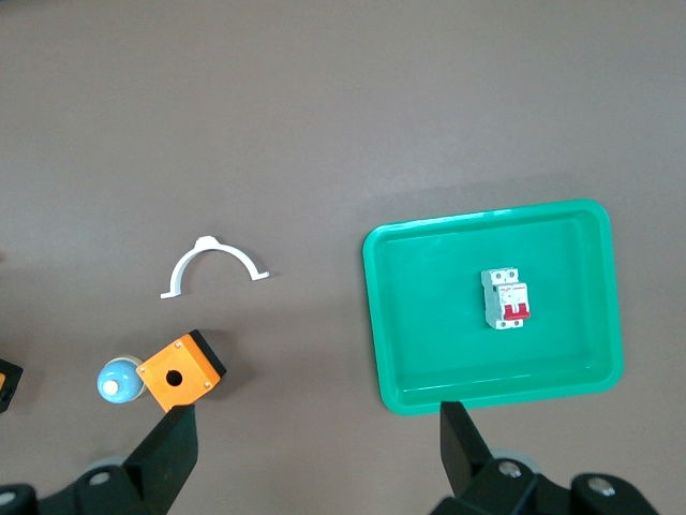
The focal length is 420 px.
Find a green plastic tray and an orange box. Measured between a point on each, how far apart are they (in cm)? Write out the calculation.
Green plastic tray: pixel (440, 353), depth ≈ 58.7 cm
Orange box: pixel (184, 370), depth ≈ 52.9 cm
Difference in the image plane ≈ 33.9 cm
Depth difference = 58.7 - 52.9 = 5.8 cm
Distance = √(difference in the image plane² + depth difference²) = √(33.9² + 5.8²) = 34.4 cm
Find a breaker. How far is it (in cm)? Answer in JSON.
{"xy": [506, 295], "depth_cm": 51.7}
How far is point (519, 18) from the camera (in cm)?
55.9
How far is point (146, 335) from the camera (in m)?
0.592
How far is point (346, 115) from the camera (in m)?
0.570
